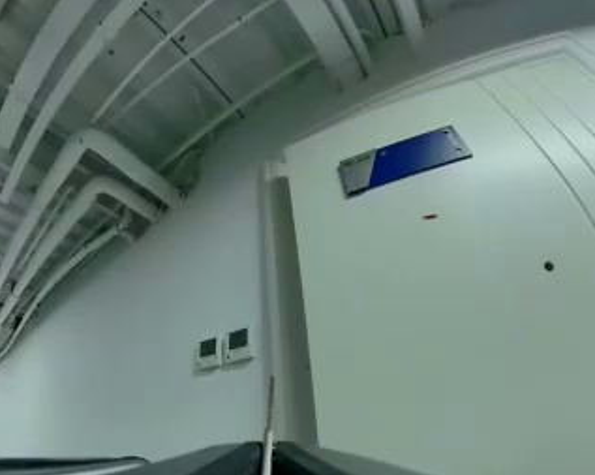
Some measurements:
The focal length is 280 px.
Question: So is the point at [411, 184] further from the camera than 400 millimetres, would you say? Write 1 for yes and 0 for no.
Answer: 1

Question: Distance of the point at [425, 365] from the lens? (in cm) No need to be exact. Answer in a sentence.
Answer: In camera coordinates, the point at [425, 365] has a depth of 38 centimetres.

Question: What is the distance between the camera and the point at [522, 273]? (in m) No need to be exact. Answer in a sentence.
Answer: The point at [522, 273] lies at roughly 0.39 metres from the camera.

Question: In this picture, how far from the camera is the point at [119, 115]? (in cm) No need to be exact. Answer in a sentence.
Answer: The point at [119, 115] has a depth from the camera of 97 centimetres.

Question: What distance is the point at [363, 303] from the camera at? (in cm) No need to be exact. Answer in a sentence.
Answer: The distance between the lens and the point at [363, 303] is 48 centimetres.

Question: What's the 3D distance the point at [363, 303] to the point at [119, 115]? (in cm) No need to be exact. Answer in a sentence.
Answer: The Euclidean distance from the point at [363, 303] to the point at [119, 115] measures 111 centimetres.

